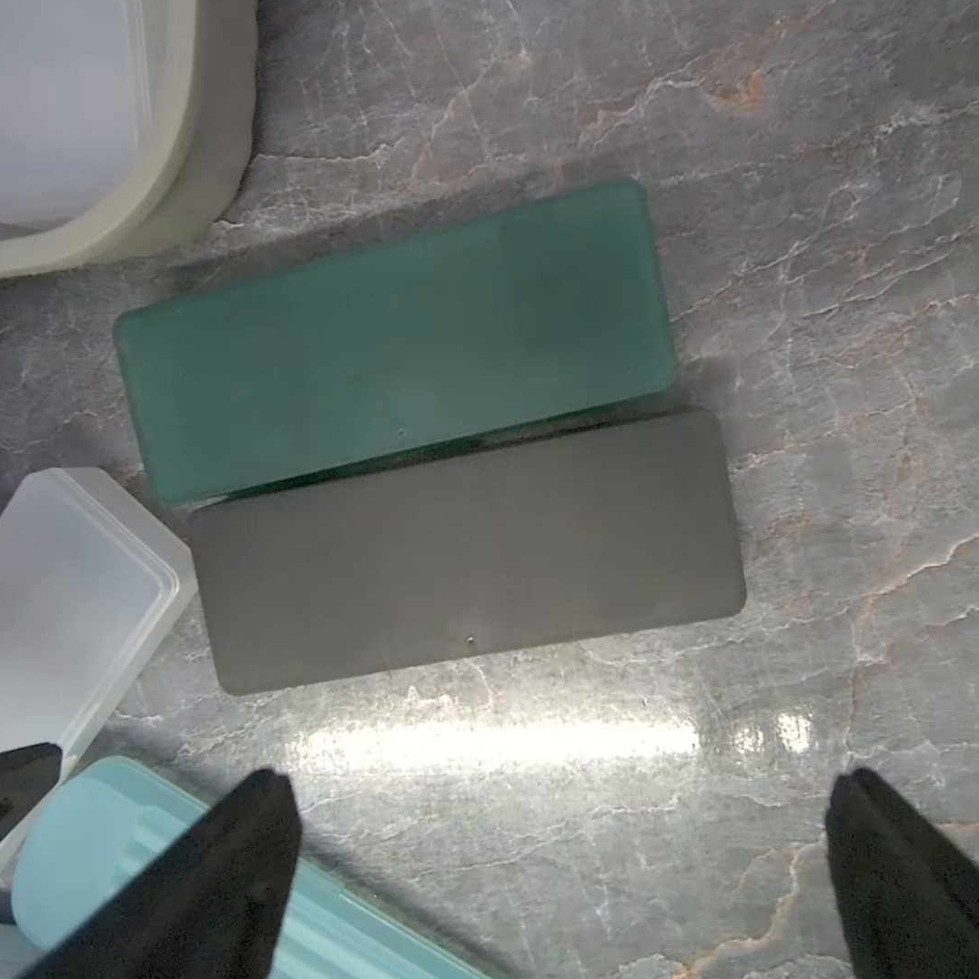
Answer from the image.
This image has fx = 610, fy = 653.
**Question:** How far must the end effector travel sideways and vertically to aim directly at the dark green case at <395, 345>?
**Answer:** left by 5.5 centimetres, up by 2.9 centimetres

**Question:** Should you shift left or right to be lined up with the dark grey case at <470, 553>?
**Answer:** left

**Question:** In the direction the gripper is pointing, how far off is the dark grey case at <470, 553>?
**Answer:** 11.3 centimetres

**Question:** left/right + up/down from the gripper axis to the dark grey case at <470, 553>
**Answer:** left by 2.9 centimetres, down by 3.2 centimetres

